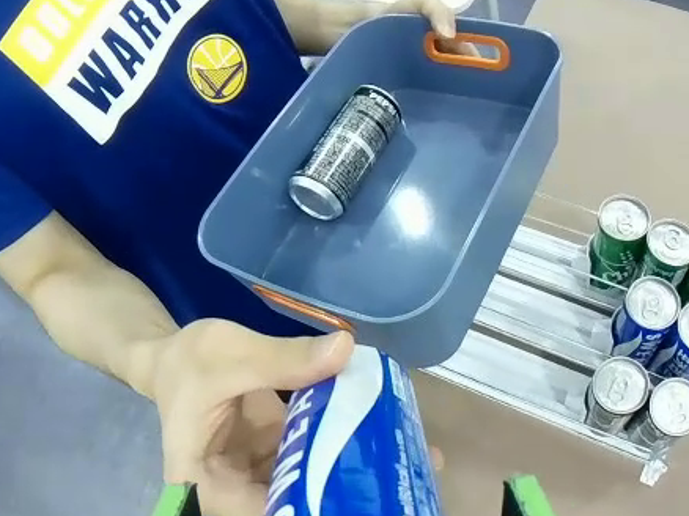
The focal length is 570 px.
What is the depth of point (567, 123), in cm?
71.4
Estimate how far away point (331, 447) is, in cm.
14.9
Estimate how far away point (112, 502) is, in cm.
167.5
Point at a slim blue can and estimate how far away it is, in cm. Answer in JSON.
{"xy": [650, 310], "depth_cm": 45.3}
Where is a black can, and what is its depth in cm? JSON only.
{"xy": [345, 153], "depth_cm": 44.2}
